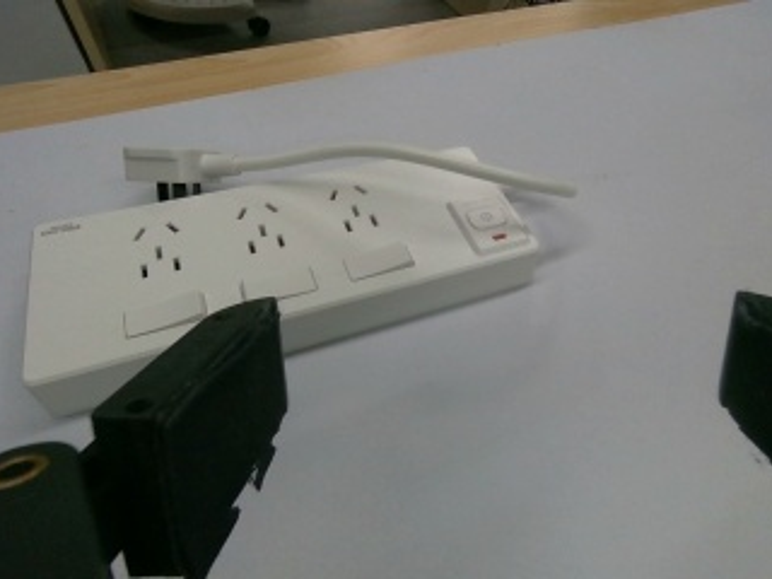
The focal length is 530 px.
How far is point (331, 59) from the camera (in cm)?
43.2
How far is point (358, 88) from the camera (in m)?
0.37
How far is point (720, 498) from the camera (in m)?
0.21
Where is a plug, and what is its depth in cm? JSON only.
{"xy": [165, 170], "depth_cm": 24.6}
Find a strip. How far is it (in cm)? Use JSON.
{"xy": [276, 256], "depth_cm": 23.0}
